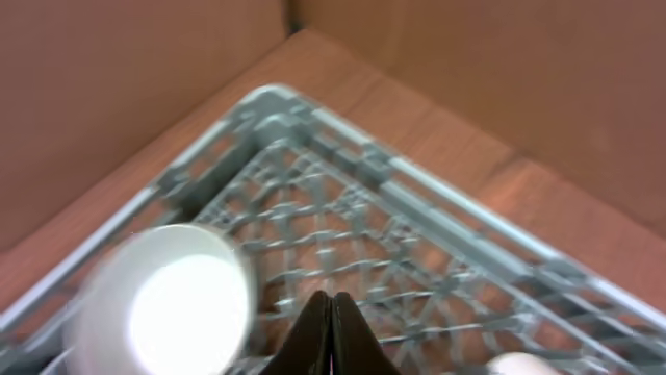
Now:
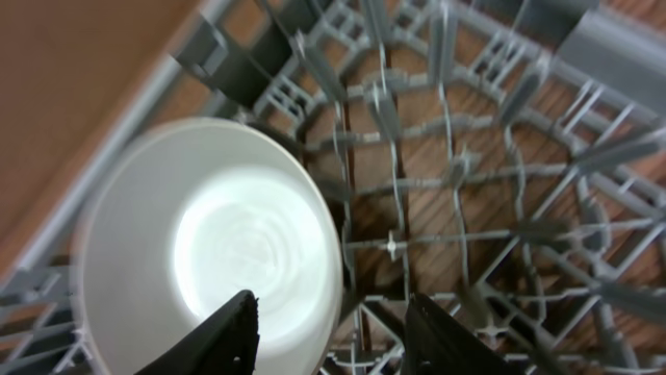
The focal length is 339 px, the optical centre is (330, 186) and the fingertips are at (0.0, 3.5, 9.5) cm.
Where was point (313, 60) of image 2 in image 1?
[237, 194]
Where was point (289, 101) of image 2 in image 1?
[217, 220]
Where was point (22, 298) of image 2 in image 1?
out of view
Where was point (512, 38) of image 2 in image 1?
[355, 187]
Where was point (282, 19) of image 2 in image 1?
[218, 169]
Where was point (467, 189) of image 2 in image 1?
[337, 276]
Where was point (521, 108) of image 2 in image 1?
[363, 227]
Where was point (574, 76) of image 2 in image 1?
[388, 209]
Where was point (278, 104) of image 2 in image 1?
[207, 221]
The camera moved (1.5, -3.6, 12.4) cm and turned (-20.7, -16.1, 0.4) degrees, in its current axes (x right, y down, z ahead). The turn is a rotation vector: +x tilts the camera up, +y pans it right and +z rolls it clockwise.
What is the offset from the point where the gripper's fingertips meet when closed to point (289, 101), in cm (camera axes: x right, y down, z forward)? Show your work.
Same point in image 1: (217, 220)
Lens distortion: small
With the camera's turn undone = (217, 220) rotated by (20.7, 16.1, -0.4) degrees = (315, 96)
Parallax in x = 315 - 289 = 26 px
Pixels from centre = 315 - 330 = -15 px
Depth = (focal length * move right - pixels from centre * move ahead) / parallax = (339 * 1.5 - (-15) * 12.4) / 26 = (508.5 - (-186)) / 26 = 694.5 / 26 = 26.7 cm
Right of the camera = (x - centre x) * depth / focal length = (289 - 330) * 26.7 / 339 = -3.2 cm
Down from the camera = (y - centre y) * depth / focal length = (101 - 186) * 26.7 / 339 = -6.7 cm
From the fingertips = (right, down, depth) - fingertips = (-3.2, -6.7, 26.7) - (0.0, 3.5, 9.5) = (-3.2, -10.2, 17.2) cm
Is that point where the fingertips would close? no
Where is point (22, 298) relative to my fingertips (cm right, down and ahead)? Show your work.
Same point in image 1: out of view, so can't triangulate
Estimated depth ~ 21.4 cm
Right of the camera ~ -19.7 cm
Down from the camera ~ 7.2 cm
From the fingertips = (right, down, depth) - fingertips = (-19.7, 7.2, 21.4) - (0.0, 3.5, 9.5) = (-19.7, 3.7, 11.9) cm
Is that point where the fingertips would close? no
